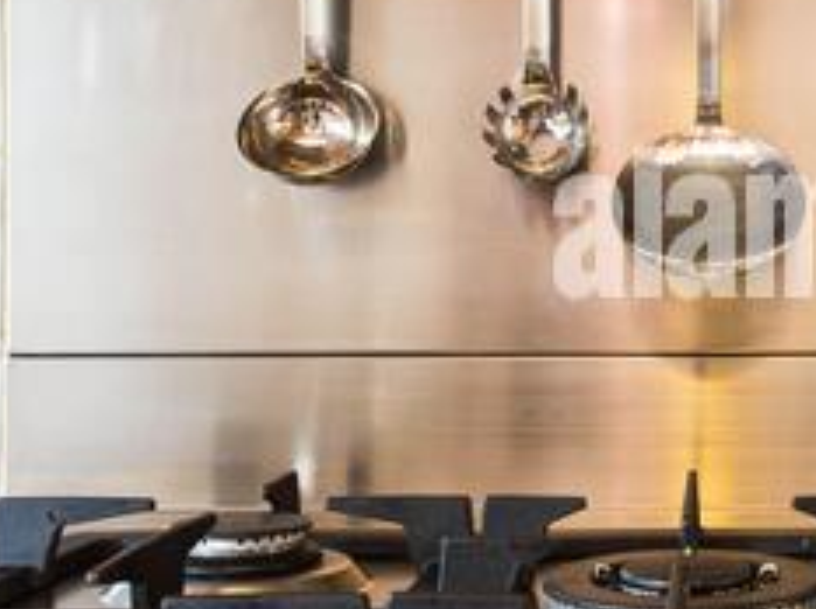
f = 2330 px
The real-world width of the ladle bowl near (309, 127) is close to 9 centimetres.
